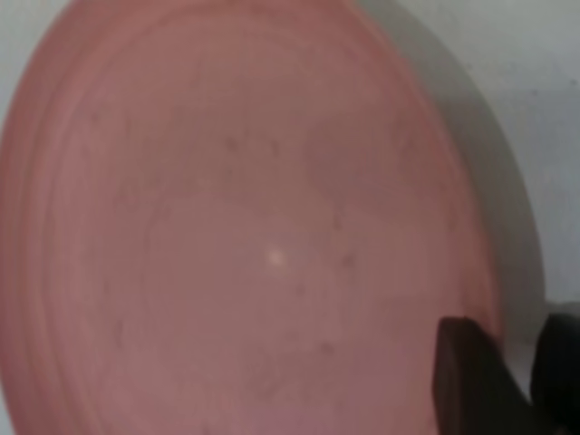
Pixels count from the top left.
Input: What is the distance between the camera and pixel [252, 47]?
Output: 6.4 in
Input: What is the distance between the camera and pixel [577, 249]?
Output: 4.8 in
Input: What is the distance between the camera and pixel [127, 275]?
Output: 7.8 in
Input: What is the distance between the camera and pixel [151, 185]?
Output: 7.4 in
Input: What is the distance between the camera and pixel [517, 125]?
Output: 5.0 in
